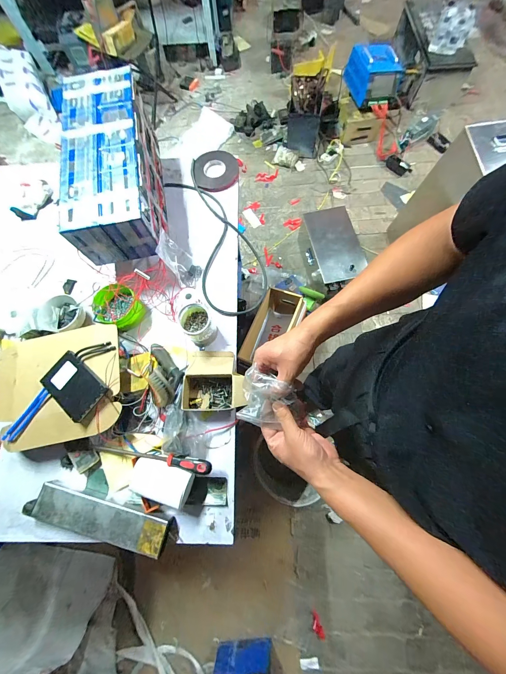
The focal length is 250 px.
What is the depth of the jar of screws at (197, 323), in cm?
69.5
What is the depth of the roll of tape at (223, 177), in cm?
91.2
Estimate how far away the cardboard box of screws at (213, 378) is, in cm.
67.2
